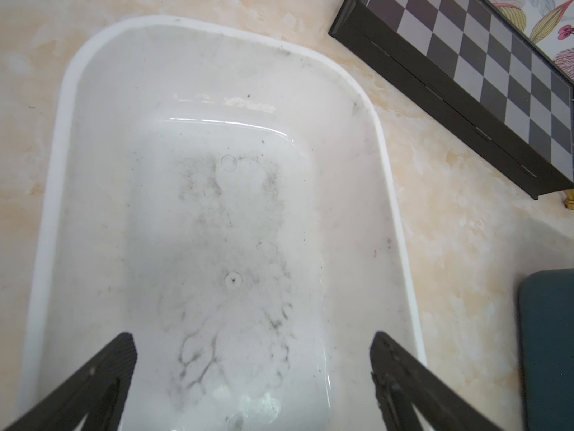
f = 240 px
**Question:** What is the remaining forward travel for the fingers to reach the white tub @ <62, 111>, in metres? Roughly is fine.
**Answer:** 0.04 m.

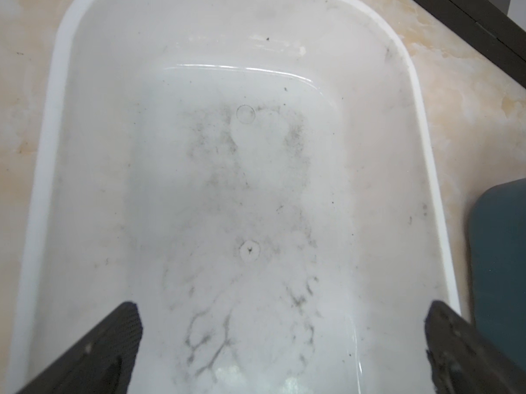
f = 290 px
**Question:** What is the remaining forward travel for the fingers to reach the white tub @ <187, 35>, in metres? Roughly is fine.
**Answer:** 0.12 m.

